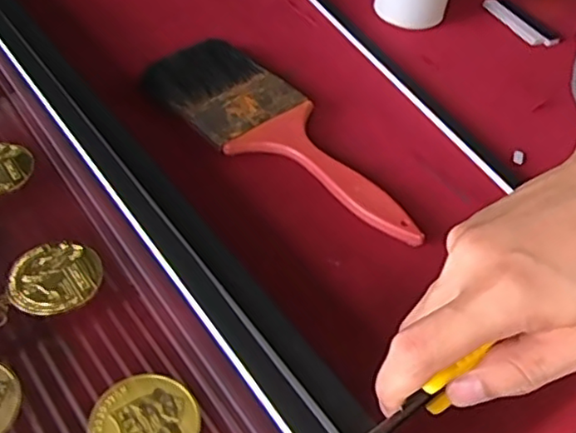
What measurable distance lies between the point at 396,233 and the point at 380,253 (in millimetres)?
19

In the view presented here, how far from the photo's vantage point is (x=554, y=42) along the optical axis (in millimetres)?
606

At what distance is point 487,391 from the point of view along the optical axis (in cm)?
26.1

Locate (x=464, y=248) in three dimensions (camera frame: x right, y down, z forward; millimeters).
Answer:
(72, 13, 257)

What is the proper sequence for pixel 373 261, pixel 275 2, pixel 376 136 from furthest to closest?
pixel 275 2 > pixel 376 136 > pixel 373 261

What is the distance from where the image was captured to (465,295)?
0.800 feet

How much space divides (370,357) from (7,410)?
0.177 meters

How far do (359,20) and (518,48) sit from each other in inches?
6.07

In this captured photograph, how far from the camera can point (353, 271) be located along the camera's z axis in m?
0.381

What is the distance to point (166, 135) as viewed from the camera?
0.453 meters

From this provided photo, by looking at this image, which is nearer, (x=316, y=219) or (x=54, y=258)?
(x=54, y=258)

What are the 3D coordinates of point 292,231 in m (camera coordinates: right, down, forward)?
(0.003, 0.010, 0.407)

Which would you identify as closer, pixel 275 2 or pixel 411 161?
pixel 411 161

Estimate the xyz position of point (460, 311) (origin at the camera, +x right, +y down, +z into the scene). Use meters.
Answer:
(0.065, 0.036, 0.237)

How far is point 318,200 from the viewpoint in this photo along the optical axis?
1.374 ft

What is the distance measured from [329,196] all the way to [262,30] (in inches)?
9.31

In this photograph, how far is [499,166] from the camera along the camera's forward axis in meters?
0.472

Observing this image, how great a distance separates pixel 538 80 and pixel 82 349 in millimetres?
451

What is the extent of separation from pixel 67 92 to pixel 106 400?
266 mm

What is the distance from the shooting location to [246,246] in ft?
1.330

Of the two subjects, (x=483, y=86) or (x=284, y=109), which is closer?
(x=284, y=109)

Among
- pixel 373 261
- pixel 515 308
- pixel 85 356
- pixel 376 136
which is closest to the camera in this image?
pixel 515 308

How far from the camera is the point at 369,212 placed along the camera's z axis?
1.345 ft
